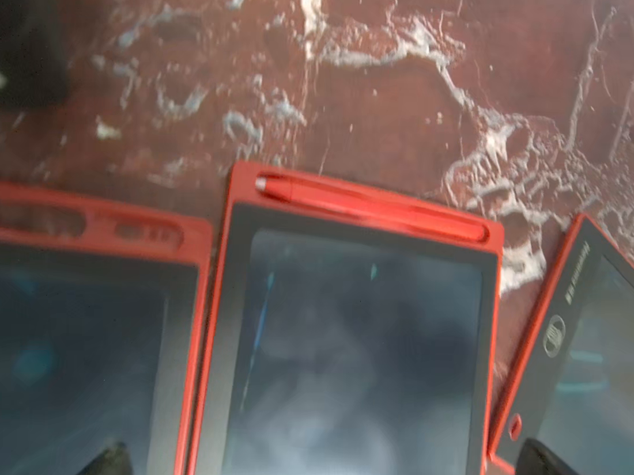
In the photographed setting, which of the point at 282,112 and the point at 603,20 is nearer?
the point at 282,112

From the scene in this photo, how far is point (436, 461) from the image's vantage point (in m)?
0.18

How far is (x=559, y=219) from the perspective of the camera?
227 mm

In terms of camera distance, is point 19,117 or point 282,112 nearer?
point 19,117

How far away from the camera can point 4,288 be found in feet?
0.40

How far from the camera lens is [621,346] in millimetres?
240

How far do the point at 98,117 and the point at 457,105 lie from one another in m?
0.16

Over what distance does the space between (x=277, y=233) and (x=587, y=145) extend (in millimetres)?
207

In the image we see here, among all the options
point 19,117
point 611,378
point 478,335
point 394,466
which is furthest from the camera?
point 611,378

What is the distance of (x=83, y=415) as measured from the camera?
0.424 feet

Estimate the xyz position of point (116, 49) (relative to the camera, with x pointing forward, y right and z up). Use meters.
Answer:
(0.139, -0.071, 0.063)

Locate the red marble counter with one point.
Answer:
[489, 43]

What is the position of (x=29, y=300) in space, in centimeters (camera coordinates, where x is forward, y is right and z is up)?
(12.5, -9.1, -1.9)

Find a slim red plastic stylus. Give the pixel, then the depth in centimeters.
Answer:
[369,209], 17.5 centimeters

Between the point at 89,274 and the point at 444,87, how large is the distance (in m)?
0.18

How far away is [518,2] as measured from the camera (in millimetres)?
218

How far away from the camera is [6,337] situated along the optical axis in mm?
122

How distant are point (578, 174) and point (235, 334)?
221mm

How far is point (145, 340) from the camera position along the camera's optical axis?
5.40 inches
